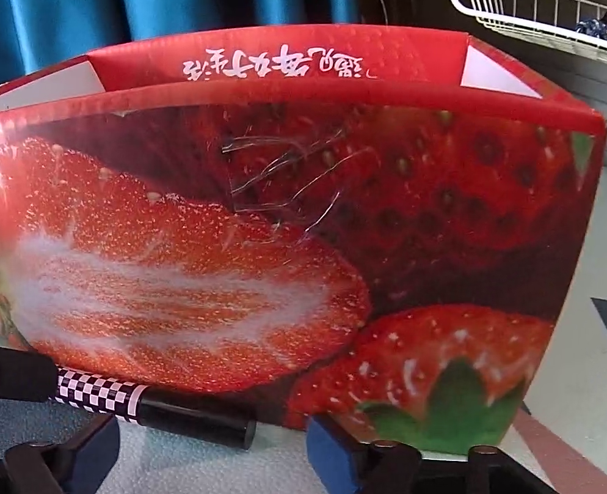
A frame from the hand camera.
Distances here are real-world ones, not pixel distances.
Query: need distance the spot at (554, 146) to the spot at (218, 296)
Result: Approx. 10.5 centimeters.
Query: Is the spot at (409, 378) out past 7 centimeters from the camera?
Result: Yes.
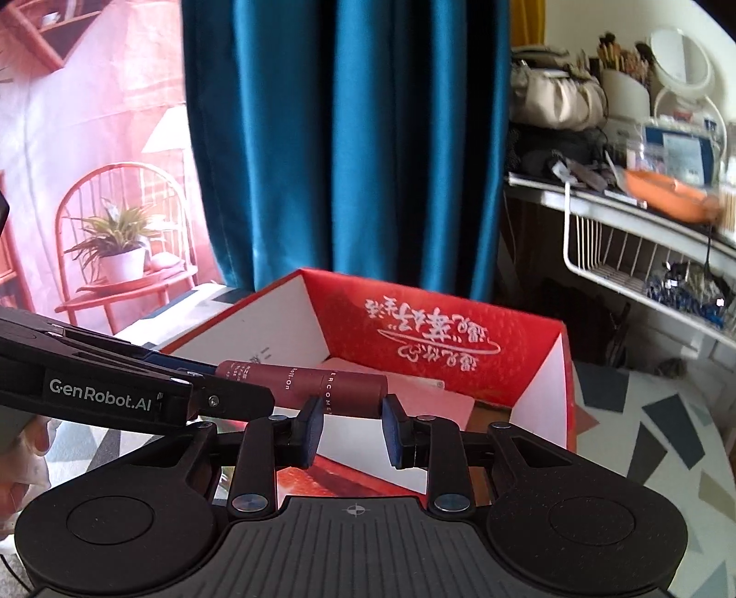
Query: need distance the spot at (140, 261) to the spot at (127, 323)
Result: Approx. 19.3 centimeters.
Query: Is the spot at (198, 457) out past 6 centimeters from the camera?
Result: Yes.
